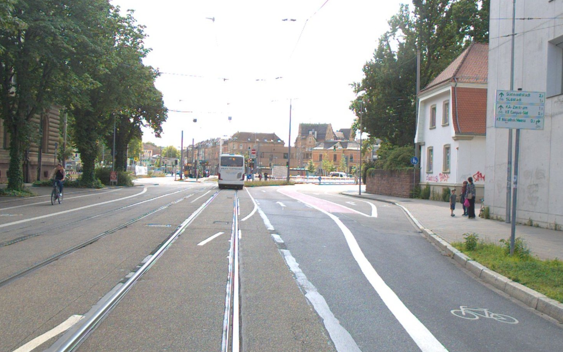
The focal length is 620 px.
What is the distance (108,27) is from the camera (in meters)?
32.5

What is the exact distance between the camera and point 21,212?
21.5 meters

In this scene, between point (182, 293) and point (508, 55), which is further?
point (508, 55)

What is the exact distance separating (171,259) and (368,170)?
5622 centimetres

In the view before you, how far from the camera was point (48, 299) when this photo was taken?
7337 millimetres

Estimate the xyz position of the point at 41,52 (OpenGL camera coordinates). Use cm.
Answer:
(-1065, 520, -2760)

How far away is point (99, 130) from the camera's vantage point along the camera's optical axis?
4920 cm

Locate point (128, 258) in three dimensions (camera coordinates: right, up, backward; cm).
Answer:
(-267, -137, -1091)

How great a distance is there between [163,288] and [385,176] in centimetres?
5225

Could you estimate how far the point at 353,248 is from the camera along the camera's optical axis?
14.5 m

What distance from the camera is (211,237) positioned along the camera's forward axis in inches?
577

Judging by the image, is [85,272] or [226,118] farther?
[226,118]

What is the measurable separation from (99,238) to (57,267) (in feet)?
14.8

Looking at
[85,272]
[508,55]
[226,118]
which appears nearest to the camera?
[85,272]

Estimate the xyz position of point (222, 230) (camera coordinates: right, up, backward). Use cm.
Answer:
(-154, -136, -1631)

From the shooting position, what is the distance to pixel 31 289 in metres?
7.83

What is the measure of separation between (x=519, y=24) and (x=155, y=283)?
2084cm

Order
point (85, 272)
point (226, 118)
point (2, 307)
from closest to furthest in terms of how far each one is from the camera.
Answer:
point (2, 307) → point (85, 272) → point (226, 118)

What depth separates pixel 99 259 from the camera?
10.6 m

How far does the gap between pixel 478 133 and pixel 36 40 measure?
27.8m

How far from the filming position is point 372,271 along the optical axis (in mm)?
10926

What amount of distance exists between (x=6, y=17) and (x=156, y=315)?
15.8 m

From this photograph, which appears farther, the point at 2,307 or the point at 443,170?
the point at 443,170
